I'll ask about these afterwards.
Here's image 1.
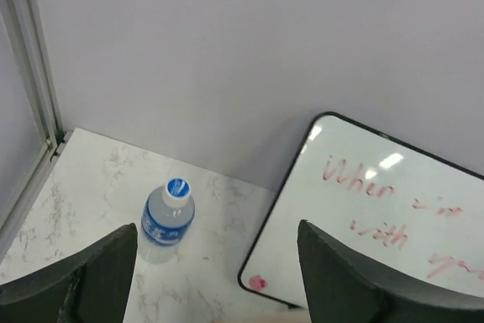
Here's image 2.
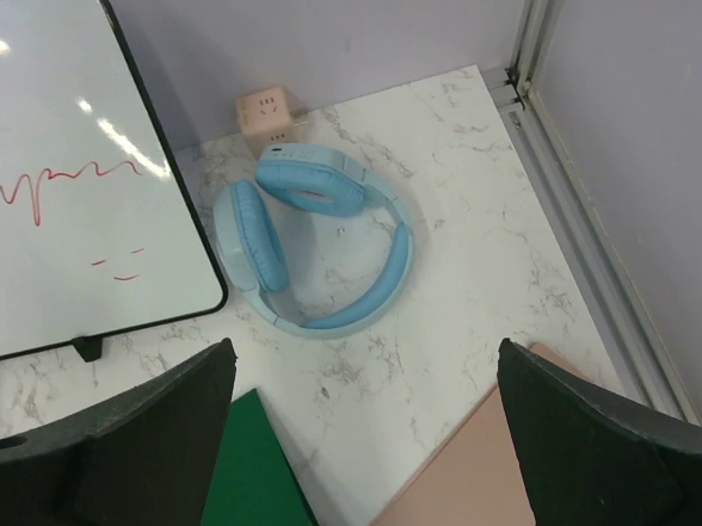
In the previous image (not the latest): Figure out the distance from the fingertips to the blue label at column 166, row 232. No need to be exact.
About 10 in straight-line.

